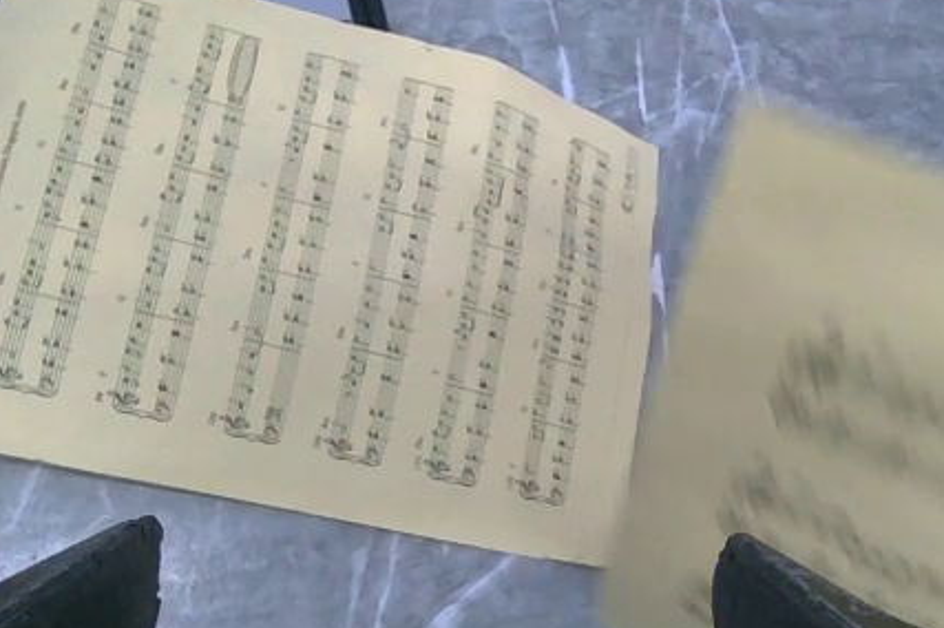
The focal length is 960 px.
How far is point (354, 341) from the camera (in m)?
0.389
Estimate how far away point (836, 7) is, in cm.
52.0
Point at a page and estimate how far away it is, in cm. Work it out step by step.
Pixel: (284, 273)
Opposite edges: (235, 496), (340, 26)
Span in pixels = sqrt((340 - 235)**2 + (496 - 26)**2) = 482 px
Physical span ~ 20.6 cm
Distance from the camera = focal length * physical span / span in pixels = 960 * 20.6 / 482 = 41.0 cm
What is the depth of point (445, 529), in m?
0.396
